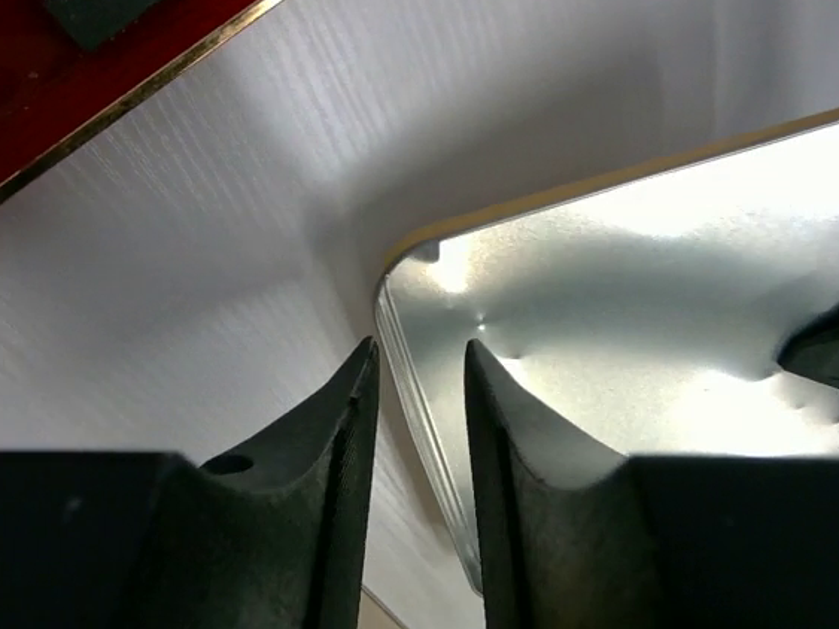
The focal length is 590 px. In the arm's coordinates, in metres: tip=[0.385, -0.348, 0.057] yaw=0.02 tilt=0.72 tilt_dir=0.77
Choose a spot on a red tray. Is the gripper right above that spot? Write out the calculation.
Red tray: at (36, 96)
Spot straight below the gripper: (386, 323)
Offset right in the picture ≈ -0.070 m
Offset up in the picture ≈ 0.063 m
Picture right, in the arm's axes = (cos(yaw), sin(yaw)) = (cos(0.02), sin(0.02)) = (1.000, 0.020)
Picture up, in the arm's axes = (-sin(yaw), cos(yaw)) = (-0.020, 1.000)
Move = offset right × picture right + offset up × picture up = -0.070 × (1.000, 0.020) + 0.063 × (-0.020, 1.000) = (-0.071, 0.062) m
Goal = tip + move = (0.385, -0.348) + (-0.071, 0.062) = (0.314, -0.286) m
Distance to move = √((-0.071)² + 0.062²) = 0.094 m
Lined up (within 0.02 m)? 0.094 ≥ 0.02, so no
